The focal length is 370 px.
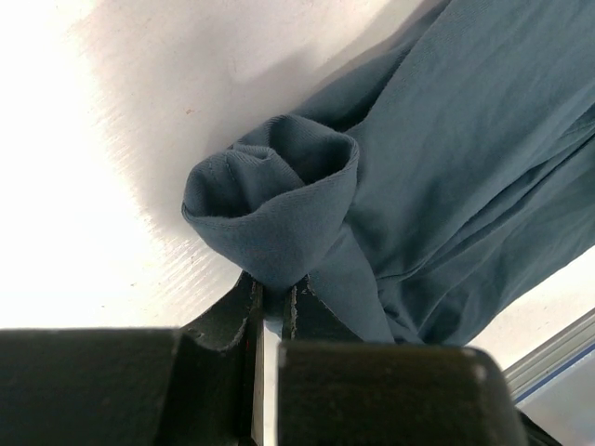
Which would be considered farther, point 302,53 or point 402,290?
point 402,290

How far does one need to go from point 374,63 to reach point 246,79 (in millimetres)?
47

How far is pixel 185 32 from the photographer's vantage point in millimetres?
112

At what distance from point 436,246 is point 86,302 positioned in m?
0.163

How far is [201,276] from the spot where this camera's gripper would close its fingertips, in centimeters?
4.1

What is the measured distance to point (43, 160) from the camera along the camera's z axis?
0.118m

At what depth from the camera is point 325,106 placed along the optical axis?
0.445 ft

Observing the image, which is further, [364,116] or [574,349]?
[574,349]

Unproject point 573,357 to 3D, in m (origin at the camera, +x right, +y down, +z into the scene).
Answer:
(0.293, 0.139, 0.380)

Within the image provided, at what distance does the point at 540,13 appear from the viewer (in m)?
0.140

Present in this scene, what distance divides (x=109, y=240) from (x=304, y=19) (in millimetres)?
108

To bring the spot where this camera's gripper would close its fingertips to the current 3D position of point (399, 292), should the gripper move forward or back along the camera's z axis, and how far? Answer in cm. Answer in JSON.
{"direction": "forward", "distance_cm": 5.5}

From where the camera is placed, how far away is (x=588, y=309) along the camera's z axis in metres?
0.332

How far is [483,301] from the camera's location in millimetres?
220

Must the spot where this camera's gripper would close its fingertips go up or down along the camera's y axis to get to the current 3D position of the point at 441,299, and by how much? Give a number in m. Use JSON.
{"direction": "down", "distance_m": 0.027}

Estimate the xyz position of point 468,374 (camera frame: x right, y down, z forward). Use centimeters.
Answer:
(1.5, 1.3, 3.1)

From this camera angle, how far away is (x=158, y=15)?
107 mm

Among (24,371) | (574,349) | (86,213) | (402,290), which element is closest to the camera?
(24,371)

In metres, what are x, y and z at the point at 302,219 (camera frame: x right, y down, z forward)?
(0.002, -0.002, 0.118)

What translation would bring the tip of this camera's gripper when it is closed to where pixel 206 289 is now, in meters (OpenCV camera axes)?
(-0.036, 0.012, 0.021)

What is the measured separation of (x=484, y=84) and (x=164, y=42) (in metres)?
0.125

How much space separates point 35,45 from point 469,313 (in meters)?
0.239

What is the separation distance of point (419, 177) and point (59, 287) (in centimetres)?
15.9

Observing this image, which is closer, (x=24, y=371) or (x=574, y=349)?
(x=24, y=371)

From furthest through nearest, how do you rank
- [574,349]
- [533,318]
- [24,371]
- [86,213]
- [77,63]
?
[574,349]
[533,318]
[86,213]
[77,63]
[24,371]

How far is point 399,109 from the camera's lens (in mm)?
138

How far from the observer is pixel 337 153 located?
129 millimetres
